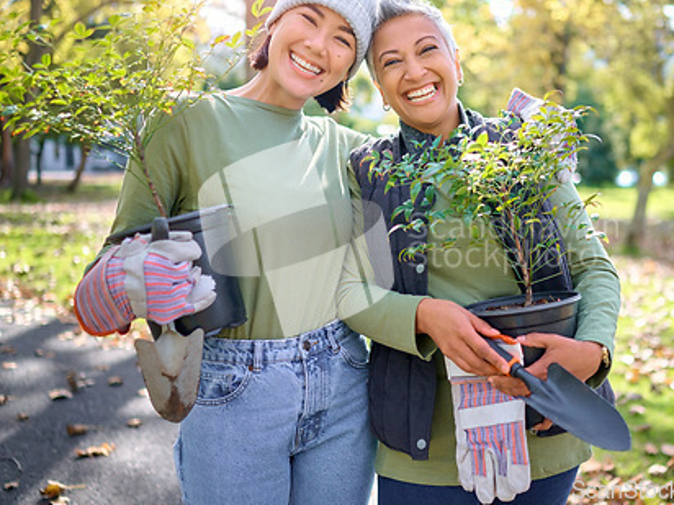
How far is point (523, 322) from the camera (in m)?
1.550
